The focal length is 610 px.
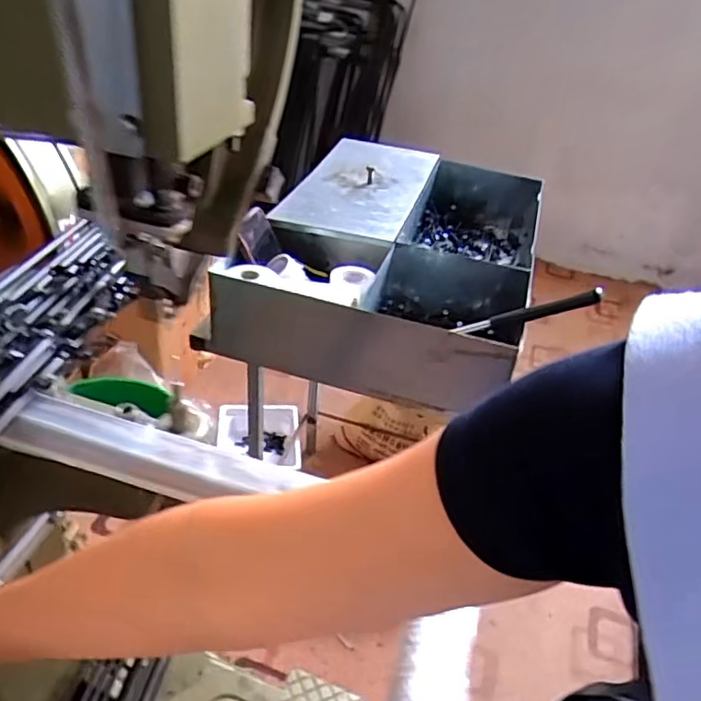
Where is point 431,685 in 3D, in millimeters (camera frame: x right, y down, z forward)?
(44, 184, 335)

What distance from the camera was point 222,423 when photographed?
71.95 inches

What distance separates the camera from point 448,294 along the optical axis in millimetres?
952

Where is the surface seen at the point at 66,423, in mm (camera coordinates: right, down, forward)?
(-215, 55, 460)

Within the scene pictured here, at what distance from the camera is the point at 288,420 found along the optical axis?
6.255 feet

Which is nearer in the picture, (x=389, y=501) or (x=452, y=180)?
(x=389, y=501)

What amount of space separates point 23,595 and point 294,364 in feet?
1.678

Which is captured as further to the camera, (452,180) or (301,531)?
(452,180)

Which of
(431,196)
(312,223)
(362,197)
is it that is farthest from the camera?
(431,196)

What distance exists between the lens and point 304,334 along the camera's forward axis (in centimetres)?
80.5

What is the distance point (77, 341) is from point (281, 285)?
0.325m

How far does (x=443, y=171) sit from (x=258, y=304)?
23.33 inches

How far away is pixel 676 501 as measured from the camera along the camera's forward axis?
19.0 cm

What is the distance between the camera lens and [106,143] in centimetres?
32.4

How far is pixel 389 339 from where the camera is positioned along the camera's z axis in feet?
2.498

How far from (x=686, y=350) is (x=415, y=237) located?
3.251 feet

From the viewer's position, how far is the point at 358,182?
1.078 metres

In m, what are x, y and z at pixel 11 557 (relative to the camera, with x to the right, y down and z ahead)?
(-0.379, 0.232, 0.680)

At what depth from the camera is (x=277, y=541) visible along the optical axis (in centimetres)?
28.4

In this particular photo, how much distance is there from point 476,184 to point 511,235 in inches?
5.84

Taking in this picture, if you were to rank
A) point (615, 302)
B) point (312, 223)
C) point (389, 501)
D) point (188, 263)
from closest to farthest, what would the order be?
point (389, 501)
point (188, 263)
point (312, 223)
point (615, 302)

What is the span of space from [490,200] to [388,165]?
0.253 metres
